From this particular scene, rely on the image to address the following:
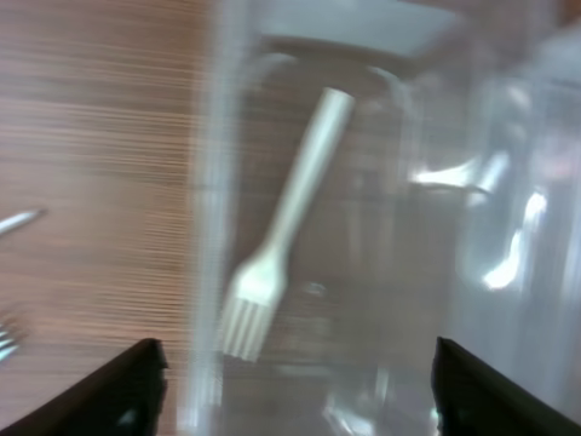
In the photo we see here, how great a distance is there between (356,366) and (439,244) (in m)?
0.101

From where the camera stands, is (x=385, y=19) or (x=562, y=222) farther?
(x=562, y=222)

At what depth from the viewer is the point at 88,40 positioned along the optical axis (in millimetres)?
224

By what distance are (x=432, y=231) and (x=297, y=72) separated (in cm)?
13.7

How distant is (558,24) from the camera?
0.262 metres

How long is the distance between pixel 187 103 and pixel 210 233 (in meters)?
0.078

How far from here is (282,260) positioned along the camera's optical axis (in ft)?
0.821

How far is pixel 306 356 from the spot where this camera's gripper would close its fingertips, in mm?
174

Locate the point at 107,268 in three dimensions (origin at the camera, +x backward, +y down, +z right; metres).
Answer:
(-0.237, 0.030, -0.109)

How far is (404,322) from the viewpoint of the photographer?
0.267 m

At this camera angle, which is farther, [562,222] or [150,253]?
[562,222]

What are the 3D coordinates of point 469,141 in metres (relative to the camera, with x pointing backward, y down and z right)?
(-0.260, -0.052, 0.120)

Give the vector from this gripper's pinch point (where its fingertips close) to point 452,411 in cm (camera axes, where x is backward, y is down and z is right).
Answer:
(1.2, 0.8, 3.3)

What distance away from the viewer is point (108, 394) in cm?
7.0

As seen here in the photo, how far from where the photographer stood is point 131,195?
23.5 cm

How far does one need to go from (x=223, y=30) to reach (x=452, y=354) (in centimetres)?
21.8

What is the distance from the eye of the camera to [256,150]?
242 millimetres

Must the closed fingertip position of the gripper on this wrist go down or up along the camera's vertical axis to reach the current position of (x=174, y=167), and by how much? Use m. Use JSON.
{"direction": "up", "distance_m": 0.064}

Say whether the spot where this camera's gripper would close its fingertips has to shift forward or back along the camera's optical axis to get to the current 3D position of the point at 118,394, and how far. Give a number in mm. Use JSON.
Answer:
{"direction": "back", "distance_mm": 22}

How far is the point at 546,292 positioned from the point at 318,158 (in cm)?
19.6

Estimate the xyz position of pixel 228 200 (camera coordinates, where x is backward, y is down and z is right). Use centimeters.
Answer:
(-24.3, -1.1, -3.8)

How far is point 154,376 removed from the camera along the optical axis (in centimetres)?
9.1

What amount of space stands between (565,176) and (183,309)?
0.914ft

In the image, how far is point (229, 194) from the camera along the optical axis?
24.2 cm

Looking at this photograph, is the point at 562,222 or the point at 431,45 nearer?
the point at 431,45
